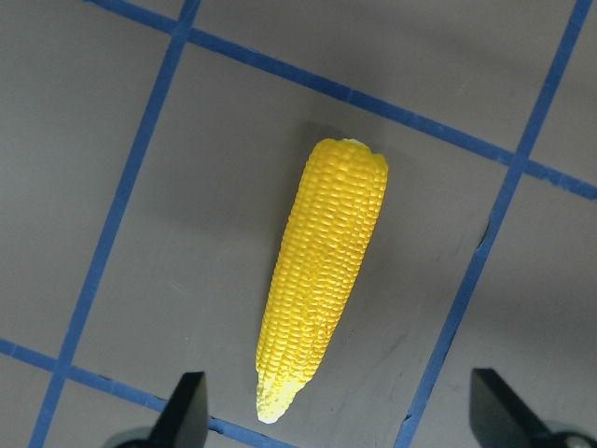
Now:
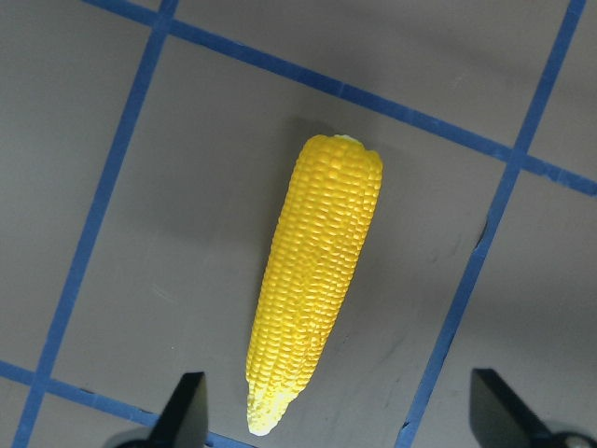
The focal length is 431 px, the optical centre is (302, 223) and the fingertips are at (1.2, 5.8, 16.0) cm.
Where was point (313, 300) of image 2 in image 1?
[320, 295]
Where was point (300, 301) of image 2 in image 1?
[308, 296]
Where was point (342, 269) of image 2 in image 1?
[348, 266]
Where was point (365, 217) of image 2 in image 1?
[370, 217]
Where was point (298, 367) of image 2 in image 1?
[305, 358]
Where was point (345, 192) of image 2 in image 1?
[352, 193]
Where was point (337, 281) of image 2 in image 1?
[343, 277]
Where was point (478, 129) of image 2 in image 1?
[482, 134]
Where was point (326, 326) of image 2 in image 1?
[332, 319]
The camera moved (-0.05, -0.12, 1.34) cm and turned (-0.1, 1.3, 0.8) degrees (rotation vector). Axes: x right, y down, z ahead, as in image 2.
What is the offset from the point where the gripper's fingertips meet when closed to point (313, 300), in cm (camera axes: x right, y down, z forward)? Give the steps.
In image 1: (320, 295)
Lens distortion: small
Corrected for the turn = (320, 295) rotated by (0.1, -1.3, -0.8) degrees = (311, 294)
Shift in y = 294 - 300 = -6 px, too small to triangulate
Depth ~ 23.2 cm
Right of the camera = (x - centre x) * depth / focal length = (313 - 302) * 23.2 / 431 = 0.6 cm
Down from the camera = (y - centre y) * depth / focal length = (300 - 223) * 23.2 / 431 = 4.1 cm
Offset = (right, down, depth) - fingertips = (0.6, 4.1, 23.2) - (1.2, 5.8, 16.0) = (-0.6, -1.7, 7.2) cm
Would the fingertips close on that exact spot? no
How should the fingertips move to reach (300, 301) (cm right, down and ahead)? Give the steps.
In image 1: (308, 296)
Lens distortion: small
Corrected for the turn = (308, 296) rotated by (0.1, -1.3, -0.8) degrees = (299, 295)
Shift in y = 295 - 301 = -6 px, too small to triangulate
Depth ~ 23.1 cm
Right of the camera = (x - centre x) * depth / focal length = (300 - 302) * 23.1 / 431 = -0.1 cm
Down from the camera = (y - centre y) * depth / focal length = (301 - 223) * 23.1 / 431 = 4.2 cm
Offset = (right, down, depth) - fingertips = (-0.1, 4.2, 23.1) - (1.2, 5.8, 16.0) = (-1.3, -1.6, 7.1) cm
Would the fingertips close on that exact spot? no
